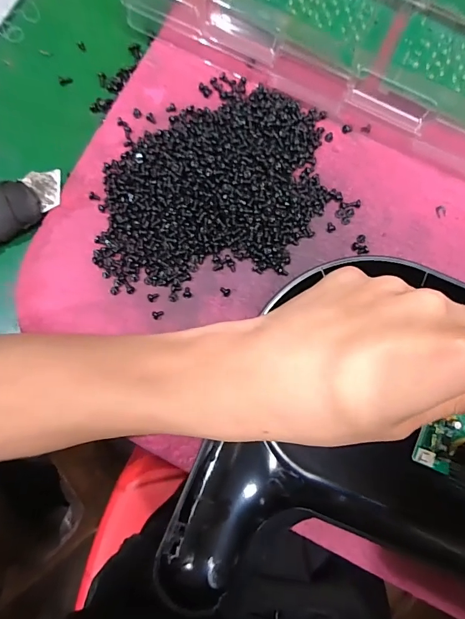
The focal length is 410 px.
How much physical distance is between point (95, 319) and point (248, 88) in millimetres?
178

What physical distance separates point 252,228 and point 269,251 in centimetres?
1.7

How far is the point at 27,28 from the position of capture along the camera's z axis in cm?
28.1

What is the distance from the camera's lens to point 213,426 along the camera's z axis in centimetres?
16.3

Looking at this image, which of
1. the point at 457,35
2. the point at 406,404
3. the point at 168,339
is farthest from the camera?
the point at 457,35

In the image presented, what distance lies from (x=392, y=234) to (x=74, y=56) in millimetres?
243

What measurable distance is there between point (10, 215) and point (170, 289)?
0.352 feet

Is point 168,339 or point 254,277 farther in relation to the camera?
point 254,277

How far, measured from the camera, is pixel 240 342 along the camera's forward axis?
6.89 inches

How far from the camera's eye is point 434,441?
227 millimetres

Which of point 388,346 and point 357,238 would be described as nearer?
point 388,346

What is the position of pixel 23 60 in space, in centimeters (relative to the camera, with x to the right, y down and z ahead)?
(-14.0, -16.7, 28.1)

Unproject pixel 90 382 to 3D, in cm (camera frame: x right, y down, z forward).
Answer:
(-6.6, 3.4, 18.8)

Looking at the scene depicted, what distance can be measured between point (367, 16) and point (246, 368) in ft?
0.847

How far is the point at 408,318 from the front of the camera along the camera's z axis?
161 millimetres

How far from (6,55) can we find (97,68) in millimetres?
62

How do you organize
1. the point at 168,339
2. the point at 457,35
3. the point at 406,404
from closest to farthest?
the point at 406,404 < the point at 168,339 < the point at 457,35

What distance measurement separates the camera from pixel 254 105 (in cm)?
26.4

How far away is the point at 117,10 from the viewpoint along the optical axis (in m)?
0.282

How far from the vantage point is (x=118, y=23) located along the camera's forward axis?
0.283 meters

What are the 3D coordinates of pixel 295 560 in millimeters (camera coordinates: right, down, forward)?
(59, 234, 368)

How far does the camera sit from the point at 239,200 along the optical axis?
25.0cm

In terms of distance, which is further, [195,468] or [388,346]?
[195,468]
